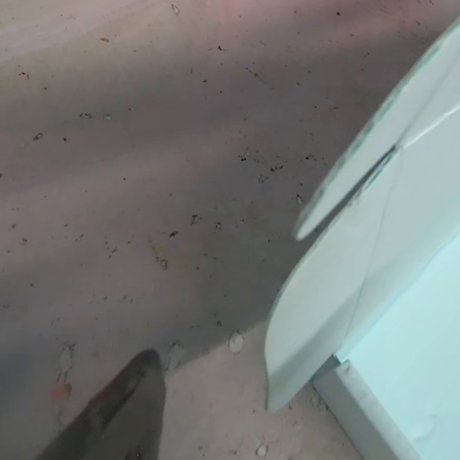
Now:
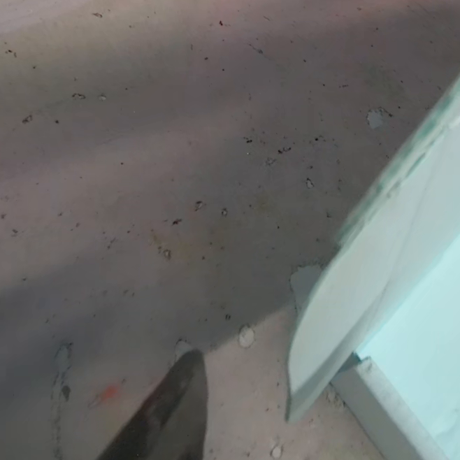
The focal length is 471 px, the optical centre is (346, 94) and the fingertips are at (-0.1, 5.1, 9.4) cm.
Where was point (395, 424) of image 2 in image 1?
[372, 426]
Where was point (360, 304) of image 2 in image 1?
[328, 306]
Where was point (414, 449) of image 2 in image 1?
[391, 451]
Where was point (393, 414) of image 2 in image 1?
[370, 416]
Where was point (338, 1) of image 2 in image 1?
[332, 27]
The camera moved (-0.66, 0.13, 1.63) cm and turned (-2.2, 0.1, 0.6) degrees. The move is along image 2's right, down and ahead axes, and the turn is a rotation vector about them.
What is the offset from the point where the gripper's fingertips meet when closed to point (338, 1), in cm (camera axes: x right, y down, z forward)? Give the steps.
Match in image 1: (332, 27)
Lens distortion: small
Corrected for the turn = (332, 27) rotated by (2.2, -0.1, -0.6) degrees = (330, 9)
Disparity in x = 330 - 338 = -8 px, too small to triangulate
Depth ≈ 32.4 cm
Right of the camera ≈ -0.5 cm
Down from the camera ≈ -6.0 cm
Offset = (right, down, depth) - fingertips = (-0.5, -6.0, 32.4) - (-0.1, 5.1, 9.4) = (-0.4, -11.1, 23.0) cm
Between the fingers? no
